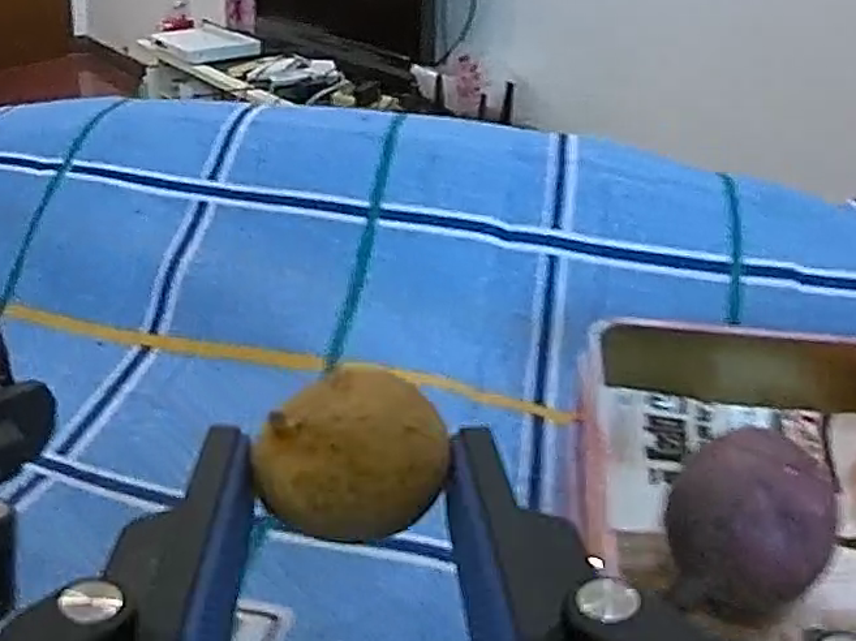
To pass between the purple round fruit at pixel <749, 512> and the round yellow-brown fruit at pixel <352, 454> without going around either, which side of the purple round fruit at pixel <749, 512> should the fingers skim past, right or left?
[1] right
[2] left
2
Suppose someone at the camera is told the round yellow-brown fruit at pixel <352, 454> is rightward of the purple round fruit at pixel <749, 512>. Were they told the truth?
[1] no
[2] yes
1
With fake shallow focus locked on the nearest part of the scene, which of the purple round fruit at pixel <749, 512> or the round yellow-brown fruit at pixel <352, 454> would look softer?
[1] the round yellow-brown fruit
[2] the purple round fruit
2
